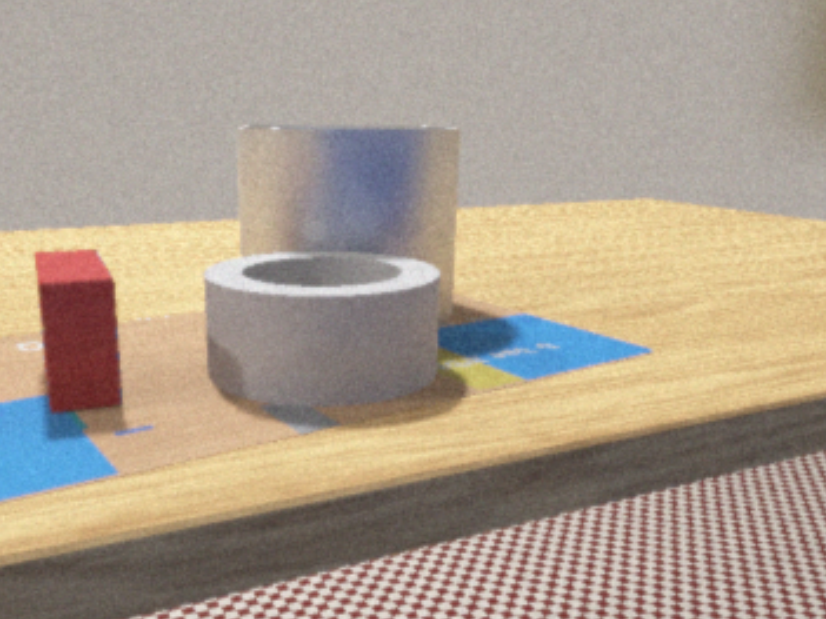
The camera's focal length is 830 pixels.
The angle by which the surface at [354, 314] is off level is 90°.
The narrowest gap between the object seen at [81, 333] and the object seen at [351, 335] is 4.2 cm.
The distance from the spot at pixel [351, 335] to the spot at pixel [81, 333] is 11.0 cm.
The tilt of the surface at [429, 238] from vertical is 1°.
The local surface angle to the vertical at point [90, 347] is 0°.
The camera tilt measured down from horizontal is 13°.
